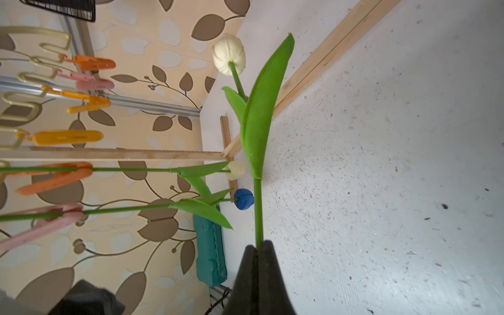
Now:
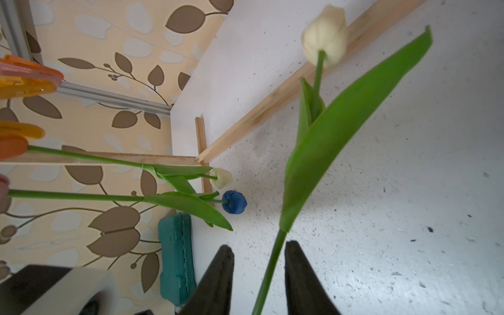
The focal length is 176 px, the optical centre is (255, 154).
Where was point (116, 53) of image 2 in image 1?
[153, 66]
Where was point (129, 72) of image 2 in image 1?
[164, 81]
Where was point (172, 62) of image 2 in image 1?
[199, 68]
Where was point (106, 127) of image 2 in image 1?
[148, 131]
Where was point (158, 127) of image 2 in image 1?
[190, 128]
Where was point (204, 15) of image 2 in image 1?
[224, 20]
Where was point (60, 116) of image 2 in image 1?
[114, 124]
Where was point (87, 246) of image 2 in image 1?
[138, 231]
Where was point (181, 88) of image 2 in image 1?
[208, 91]
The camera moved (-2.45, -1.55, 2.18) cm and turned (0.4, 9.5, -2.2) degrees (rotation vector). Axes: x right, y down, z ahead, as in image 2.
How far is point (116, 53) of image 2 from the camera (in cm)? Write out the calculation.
Same point in image 1: (153, 66)
Lens distortion: small, but non-square pixels can throw off triangulation
Estimated depth ≈ 55.6 cm
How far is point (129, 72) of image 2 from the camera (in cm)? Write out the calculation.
Same point in image 1: (164, 81)
Lens distortion: small, but non-square pixels can throw off triangulation
Estimated depth ≈ 62.4 cm
